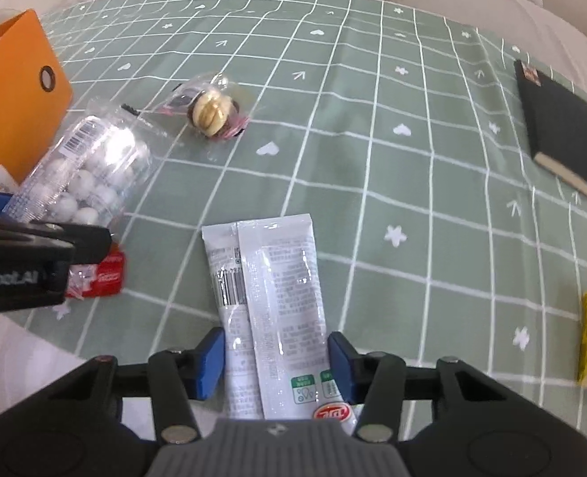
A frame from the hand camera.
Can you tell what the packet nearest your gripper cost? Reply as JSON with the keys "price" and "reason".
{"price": null, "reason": "The photo doesn't show what it cost."}
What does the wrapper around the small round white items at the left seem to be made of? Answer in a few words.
Clear plastic
Quick one: depth of pixel (256,72)? (in cm) Tell me briefly.
Looking through the camera, pixel (256,72) is about 27.9 cm away.
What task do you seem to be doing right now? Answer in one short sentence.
I seem to be reaching for a packet on the table to pick it up.
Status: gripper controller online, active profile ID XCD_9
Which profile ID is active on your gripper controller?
Profile XCD_9
Compare pixel (339,76) with the tabletop @ (372,146): which one is closer to the camera? Answer in a sentence.
When pixel (339,76) and the tabletop @ (372,146) are compared by distance to the camera, the closer is the tabletop @ (372,146).
